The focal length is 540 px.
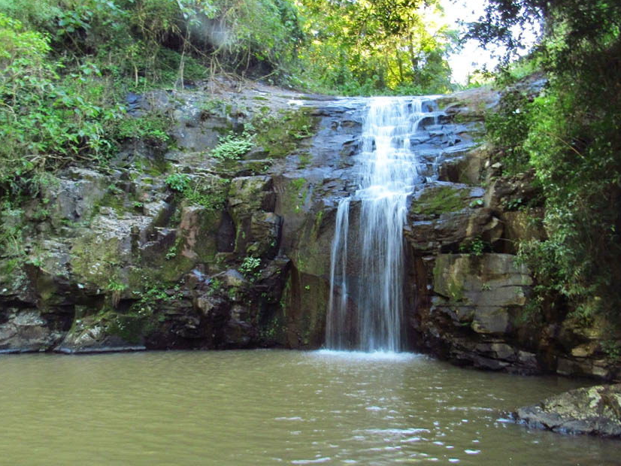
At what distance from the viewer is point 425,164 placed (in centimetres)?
1226

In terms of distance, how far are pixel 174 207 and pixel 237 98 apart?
434cm

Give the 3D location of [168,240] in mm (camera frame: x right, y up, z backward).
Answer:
(-3108, -153, -11834)

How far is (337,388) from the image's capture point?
7.20 metres

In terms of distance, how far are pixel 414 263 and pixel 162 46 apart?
1076cm

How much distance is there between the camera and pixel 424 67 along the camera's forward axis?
75.2 ft

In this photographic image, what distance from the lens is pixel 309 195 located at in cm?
1190

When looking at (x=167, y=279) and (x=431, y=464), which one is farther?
(x=167, y=279)

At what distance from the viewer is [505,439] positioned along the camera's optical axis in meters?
5.18

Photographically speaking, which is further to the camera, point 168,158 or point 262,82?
point 262,82

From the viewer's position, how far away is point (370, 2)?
7240mm

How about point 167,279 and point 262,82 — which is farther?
point 262,82

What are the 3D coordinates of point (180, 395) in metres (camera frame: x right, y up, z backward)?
(-1.65, -2.07, -6.94)

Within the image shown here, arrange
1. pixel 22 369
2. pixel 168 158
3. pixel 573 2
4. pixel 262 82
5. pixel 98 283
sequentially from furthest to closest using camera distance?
pixel 262 82 > pixel 168 158 > pixel 98 283 > pixel 22 369 > pixel 573 2

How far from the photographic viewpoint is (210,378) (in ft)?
26.5

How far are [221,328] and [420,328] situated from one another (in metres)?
4.16

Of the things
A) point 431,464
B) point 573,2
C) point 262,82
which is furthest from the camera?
point 262,82

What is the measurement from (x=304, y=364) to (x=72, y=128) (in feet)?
25.4

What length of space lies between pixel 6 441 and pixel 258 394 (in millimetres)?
2823

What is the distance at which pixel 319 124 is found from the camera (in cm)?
1425

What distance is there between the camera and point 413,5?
685cm

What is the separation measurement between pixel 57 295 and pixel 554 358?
9255 millimetres

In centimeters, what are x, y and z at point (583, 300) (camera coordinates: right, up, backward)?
(386, -95, -766)
